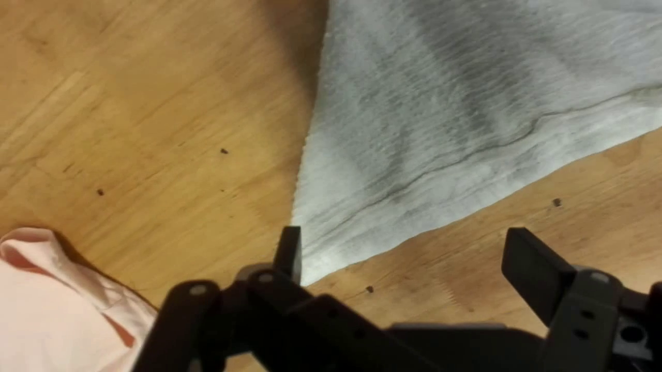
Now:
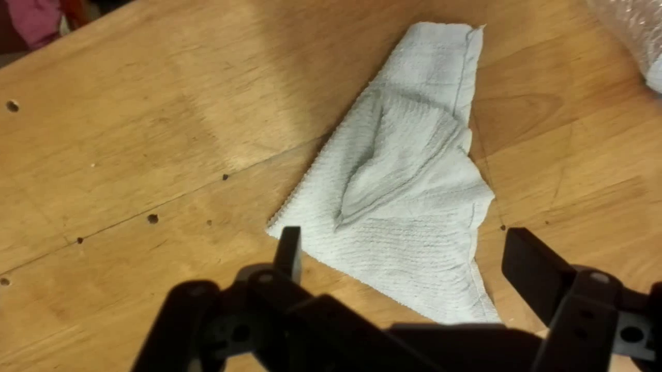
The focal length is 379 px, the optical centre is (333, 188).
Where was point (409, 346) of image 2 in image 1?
on the gripper
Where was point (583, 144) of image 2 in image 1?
out of view
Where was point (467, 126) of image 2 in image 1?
out of view
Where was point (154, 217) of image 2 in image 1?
out of view
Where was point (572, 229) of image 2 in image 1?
out of view
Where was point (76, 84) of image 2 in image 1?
out of view
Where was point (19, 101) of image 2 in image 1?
out of view
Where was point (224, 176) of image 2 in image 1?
out of view
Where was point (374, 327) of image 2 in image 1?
on the gripper
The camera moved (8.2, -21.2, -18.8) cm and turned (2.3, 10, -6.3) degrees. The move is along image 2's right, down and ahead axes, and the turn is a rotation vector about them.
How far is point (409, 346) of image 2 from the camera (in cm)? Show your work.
Same point in image 1: it moves with the camera, so can't triangulate
Estimated depth ≈ 8.1 cm
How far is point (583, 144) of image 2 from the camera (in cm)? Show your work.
Same point in image 1: out of view, so can't triangulate
Estimated depth ≈ 33.5 cm
